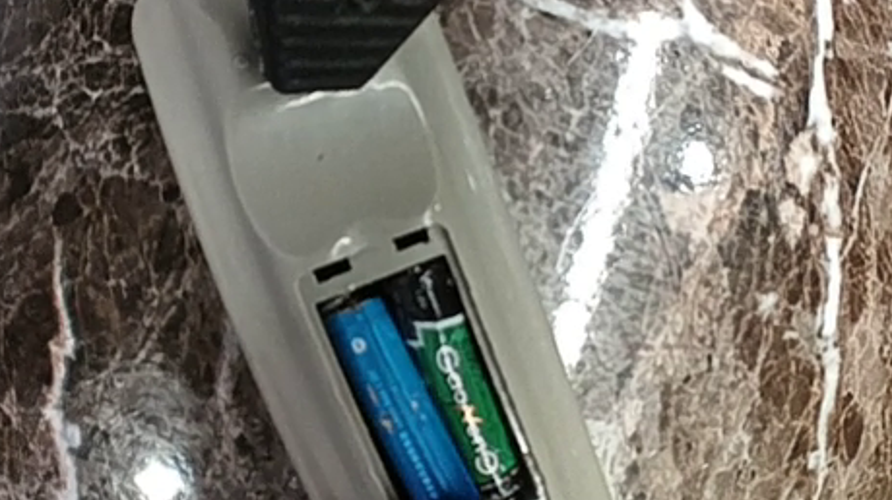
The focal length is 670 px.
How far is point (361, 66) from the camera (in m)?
0.090
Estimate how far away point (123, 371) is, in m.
0.108
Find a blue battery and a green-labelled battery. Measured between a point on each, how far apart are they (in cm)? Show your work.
Blue battery: pixel (388, 386), depth: about 9.7 cm
Green-labelled battery: pixel (421, 295), depth: about 10.0 cm
Offset in the image plane: about 1.5 cm
Depth offset = 10.0 - 9.7 = 0.3 cm
Distance = sqrt(offset in the image plane^2 + depth offset^2) = sqrt(1.5^2 + 0.3^2) = 1.5 cm
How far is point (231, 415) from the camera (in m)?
0.112
